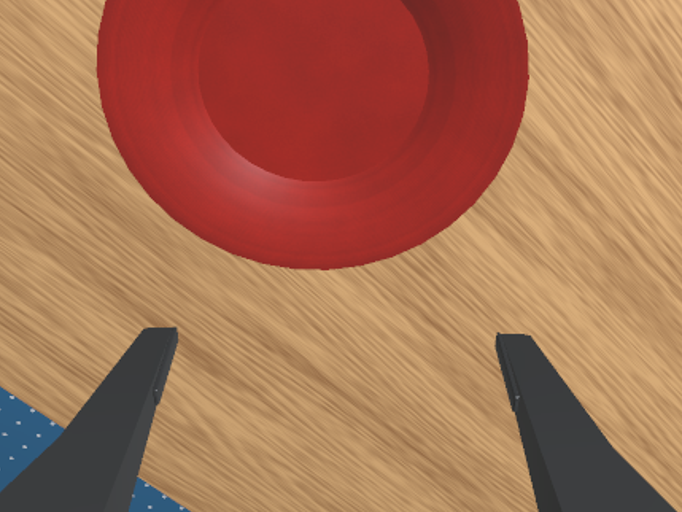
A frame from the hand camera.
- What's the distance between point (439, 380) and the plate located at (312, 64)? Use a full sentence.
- As the crow flies, point (439, 380) to the plate located at (312, 64) is 16.7 cm.
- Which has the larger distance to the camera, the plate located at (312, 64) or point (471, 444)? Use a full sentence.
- Given the plate located at (312, 64) and point (471, 444), the farther one from the lens is point (471, 444).
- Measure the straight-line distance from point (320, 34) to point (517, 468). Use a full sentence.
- In the real scene, point (320, 34) and point (517, 468) are separated by 24.7 cm, point to point.
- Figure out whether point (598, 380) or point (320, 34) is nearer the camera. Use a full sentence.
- Measured from the camera, the closer of point (320, 34) and point (598, 380) is point (320, 34).
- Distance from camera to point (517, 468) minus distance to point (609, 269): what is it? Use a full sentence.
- Depth-wise, point (517, 468) exceeds point (609, 269) by 6.8 cm.
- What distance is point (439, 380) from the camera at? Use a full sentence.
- The distance between the camera and point (439, 380) comes out to 36.2 cm.
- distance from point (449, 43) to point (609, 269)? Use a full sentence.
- Point (609, 269) lies at a distance from point (449, 43) of about 12.8 cm.
